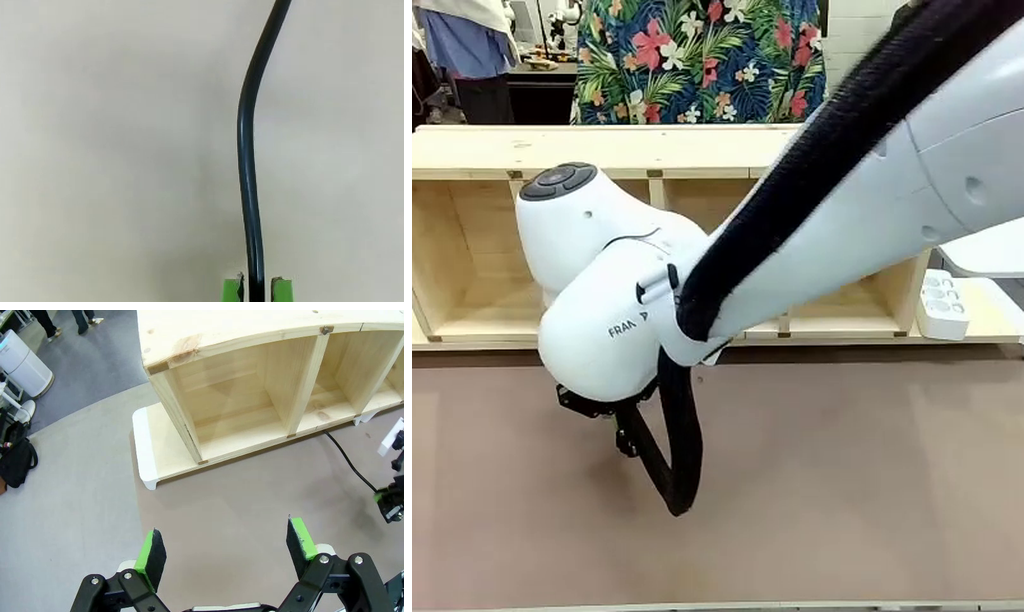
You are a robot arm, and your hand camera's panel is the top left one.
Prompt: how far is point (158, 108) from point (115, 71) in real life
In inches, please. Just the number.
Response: 1.3

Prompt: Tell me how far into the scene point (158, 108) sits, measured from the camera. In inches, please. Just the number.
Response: 8.2

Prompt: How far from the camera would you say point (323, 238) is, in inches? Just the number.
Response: 8.2

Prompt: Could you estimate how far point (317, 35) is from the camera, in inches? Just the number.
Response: 7.8

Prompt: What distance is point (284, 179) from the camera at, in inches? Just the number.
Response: 8.1

